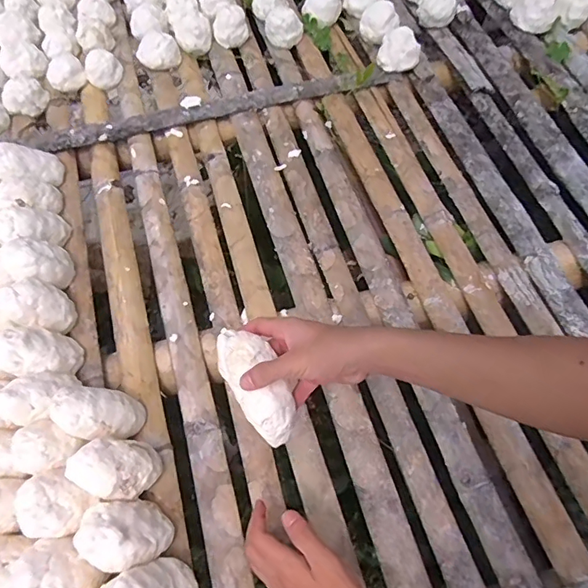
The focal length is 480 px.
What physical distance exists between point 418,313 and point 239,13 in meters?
0.667

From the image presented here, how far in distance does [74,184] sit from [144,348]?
1.133ft

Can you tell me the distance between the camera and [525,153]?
808 millimetres

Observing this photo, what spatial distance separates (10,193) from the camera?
0.729m

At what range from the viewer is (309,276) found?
72.4 cm

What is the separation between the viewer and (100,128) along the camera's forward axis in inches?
33.51

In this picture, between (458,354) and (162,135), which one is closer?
(458,354)

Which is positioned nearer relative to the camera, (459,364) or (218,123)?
(459,364)

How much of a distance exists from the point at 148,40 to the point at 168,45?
1.51 inches

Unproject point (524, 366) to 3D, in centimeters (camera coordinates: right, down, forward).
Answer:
(18.2, 5.8, 38.2)

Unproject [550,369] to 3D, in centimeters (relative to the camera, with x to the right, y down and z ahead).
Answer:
(19.7, 5.9, 37.2)

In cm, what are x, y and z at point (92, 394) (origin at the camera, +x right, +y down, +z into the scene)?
(-24.6, 12.3, 57.2)

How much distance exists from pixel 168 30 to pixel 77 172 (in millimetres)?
352

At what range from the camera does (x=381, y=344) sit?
0.444 metres

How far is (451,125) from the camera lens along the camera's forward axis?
2.763 ft

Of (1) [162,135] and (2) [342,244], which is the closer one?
(2) [342,244]

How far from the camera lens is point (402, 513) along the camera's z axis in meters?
0.565

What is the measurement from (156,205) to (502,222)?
0.550 metres

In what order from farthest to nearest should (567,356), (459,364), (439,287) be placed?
(439,287), (459,364), (567,356)

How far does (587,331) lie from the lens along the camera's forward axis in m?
0.654

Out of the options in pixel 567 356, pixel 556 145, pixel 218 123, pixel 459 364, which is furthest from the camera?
pixel 218 123

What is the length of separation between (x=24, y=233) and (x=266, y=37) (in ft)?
1.940

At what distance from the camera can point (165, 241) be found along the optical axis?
0.764 metres
